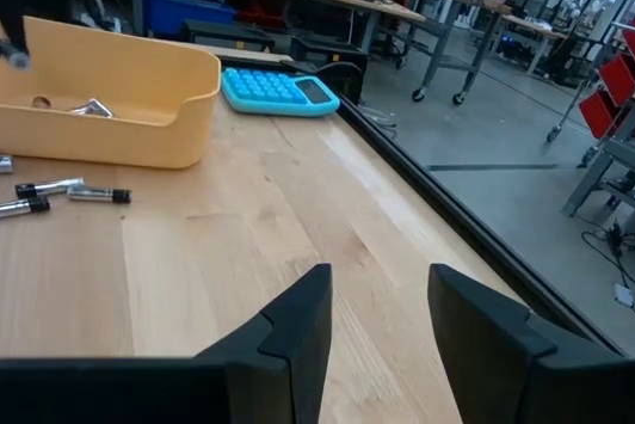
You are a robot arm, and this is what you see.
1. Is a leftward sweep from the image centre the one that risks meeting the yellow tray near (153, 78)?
Yes.
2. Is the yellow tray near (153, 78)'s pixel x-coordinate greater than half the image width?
No.
